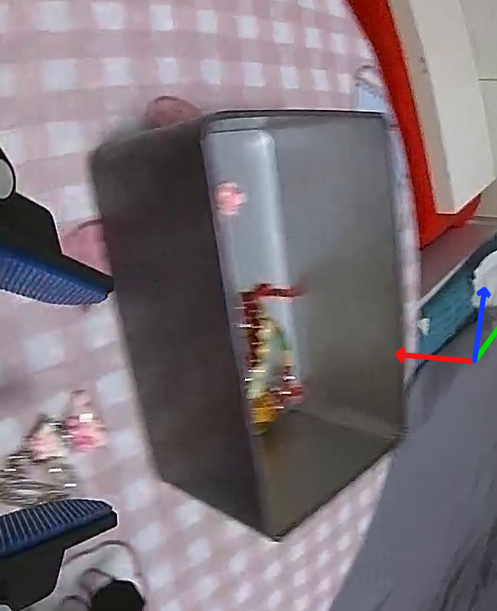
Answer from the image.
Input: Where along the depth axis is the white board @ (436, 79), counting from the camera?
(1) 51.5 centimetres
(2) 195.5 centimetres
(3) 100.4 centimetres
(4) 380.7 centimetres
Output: 3
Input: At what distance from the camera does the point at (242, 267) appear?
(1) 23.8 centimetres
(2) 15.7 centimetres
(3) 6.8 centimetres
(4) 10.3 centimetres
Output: 1
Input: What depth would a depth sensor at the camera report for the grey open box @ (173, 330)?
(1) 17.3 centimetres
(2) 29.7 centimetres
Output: 1
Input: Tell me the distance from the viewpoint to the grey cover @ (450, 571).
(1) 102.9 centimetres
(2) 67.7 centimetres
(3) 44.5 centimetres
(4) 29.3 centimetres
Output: 1
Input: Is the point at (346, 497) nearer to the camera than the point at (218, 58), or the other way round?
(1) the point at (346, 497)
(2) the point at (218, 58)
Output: 2
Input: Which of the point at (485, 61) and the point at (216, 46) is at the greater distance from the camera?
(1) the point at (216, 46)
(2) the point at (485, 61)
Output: 2
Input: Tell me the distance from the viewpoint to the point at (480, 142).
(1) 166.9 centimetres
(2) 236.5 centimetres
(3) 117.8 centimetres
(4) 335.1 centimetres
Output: 3
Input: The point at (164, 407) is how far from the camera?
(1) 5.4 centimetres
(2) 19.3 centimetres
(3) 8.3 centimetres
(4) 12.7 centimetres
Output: 2
